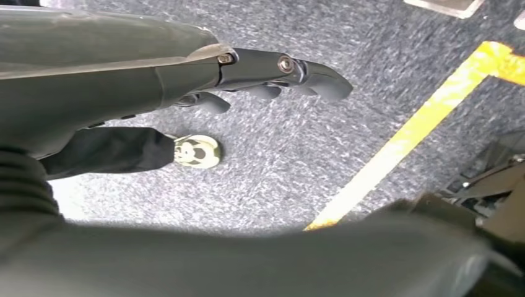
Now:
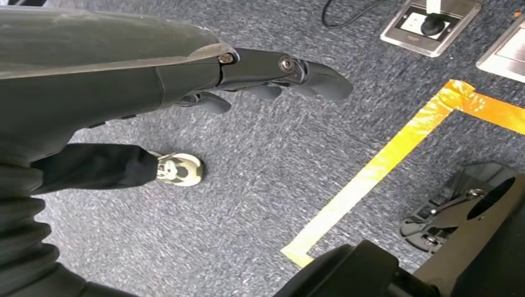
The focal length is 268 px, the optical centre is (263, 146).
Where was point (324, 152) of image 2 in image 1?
[345, 127]
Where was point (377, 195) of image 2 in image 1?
[403, 170]
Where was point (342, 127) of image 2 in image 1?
[363, 101]
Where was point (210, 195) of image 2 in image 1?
[228, 176]
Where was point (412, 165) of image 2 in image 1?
[440, 137]
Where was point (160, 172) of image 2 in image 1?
[177, 154]
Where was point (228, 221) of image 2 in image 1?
[248, 202]
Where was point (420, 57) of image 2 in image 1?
[448, 19]
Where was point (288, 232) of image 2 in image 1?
[310, 211]
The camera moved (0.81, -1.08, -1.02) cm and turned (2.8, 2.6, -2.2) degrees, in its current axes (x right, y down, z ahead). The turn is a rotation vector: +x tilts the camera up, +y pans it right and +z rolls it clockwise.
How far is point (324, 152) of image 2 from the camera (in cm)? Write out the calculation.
Same point in image 1: (345, 127)
Lens distortion: small
With the camera's turn undone = (345, 127) rotated by (-2.8, -2.6, 2.2) degrees = (332, 143)
Shift in y = 143 - 152 = -9 px, too small to triangulate
Estimated depth ≈ 34.2 cm
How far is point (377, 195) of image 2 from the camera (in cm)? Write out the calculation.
Same point in image 1: (403, 170)
Lens distortion: small
With the camera's turn undone = (403, 170) rotated by (-2.8, -2.6, 2.2) degrees = (387, 188)
Shift in x = 387 - 377 = 10 px
Pixels from centre = 387 - 263 = 124 px
Depth = (focal length × move right - pixels from centre × move ahead) / shift = (268 × 0.81 - 124 × (-1.02)) / 10 = (217.08 - (-126.48)) / 10 = 343.56 / 10 = 34.4 cm
